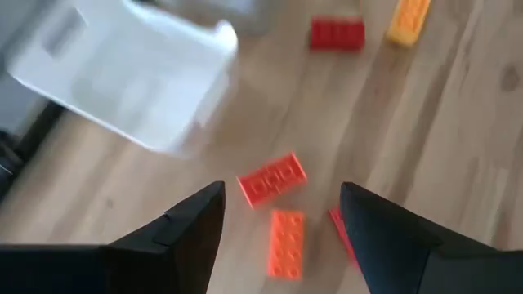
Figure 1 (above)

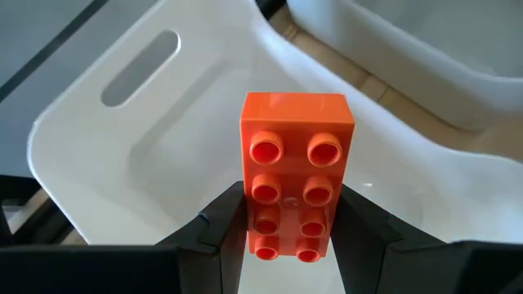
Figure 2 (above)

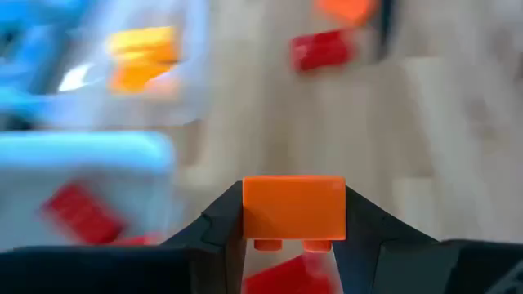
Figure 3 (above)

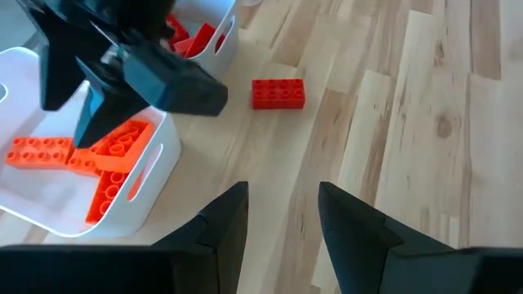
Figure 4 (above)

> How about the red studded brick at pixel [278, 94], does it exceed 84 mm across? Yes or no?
No.
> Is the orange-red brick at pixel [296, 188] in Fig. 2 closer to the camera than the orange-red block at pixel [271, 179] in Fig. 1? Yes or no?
Yes.
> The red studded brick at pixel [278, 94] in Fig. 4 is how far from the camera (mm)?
317 mm.
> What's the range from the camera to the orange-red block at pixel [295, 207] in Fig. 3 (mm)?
78 mm.
